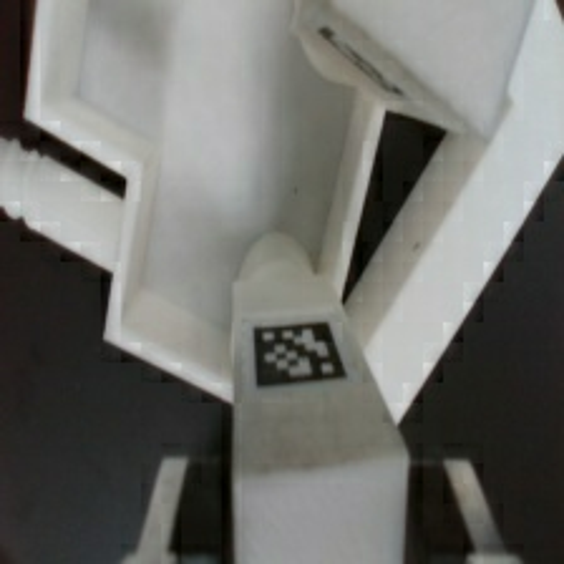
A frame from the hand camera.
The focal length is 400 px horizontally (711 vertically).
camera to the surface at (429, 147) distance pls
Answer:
That's 0.158 metres.
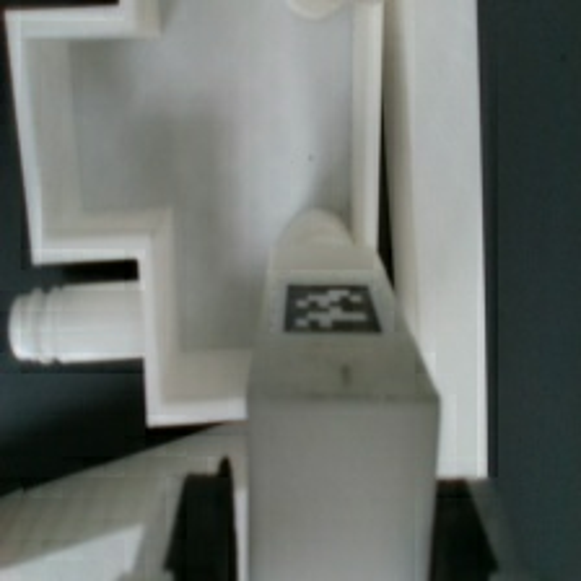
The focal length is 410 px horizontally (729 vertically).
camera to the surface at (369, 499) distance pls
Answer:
That's 0.065 metres.
